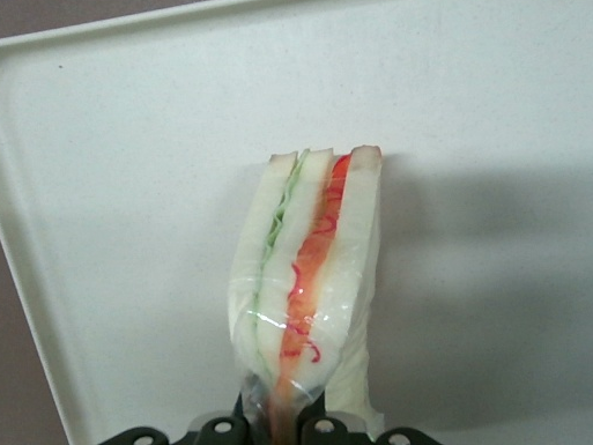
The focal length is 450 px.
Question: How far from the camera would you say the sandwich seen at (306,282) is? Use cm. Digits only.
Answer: 13.5

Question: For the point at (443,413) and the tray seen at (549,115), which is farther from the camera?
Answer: point at (443,413)

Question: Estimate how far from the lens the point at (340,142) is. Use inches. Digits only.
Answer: 8.2

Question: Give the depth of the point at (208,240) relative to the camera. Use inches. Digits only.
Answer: 9.2

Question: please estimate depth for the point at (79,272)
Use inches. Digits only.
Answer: 10.0

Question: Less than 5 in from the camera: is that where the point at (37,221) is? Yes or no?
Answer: no

